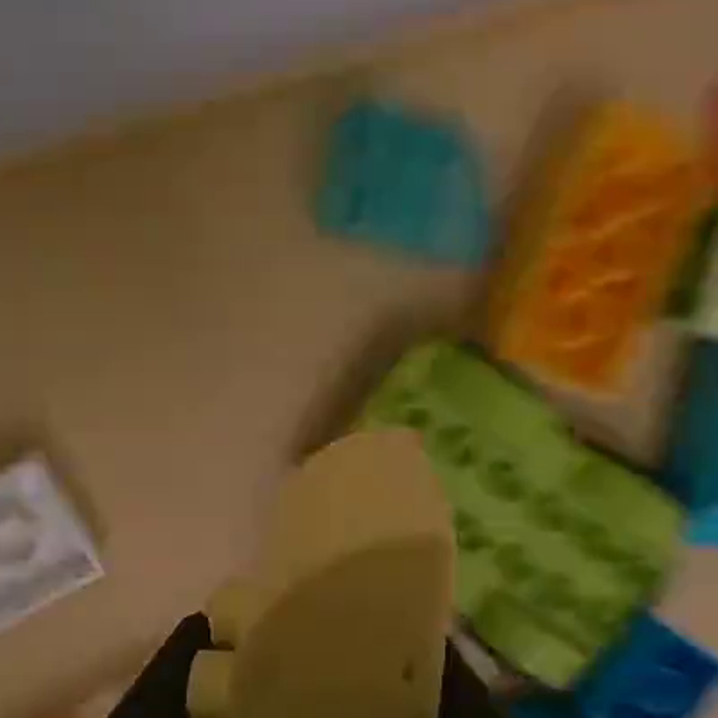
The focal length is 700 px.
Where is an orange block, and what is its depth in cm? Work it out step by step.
Location: (596, 253)
Opposite edges: (538, 376), (660, 118)
Apparent span = √((660 − 538)² + (376 − 118)²) = 285 px
True span ≈ 6.3 cm
Distance from the camera = focal length × true span ÷ apparent span = 700 × 6.3 ÷ 285 = 15.5 cm
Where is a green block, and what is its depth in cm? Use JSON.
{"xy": [568, 535], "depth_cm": 16.9}
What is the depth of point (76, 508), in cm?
16.3
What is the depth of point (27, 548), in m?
0.156
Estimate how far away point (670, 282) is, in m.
0.169
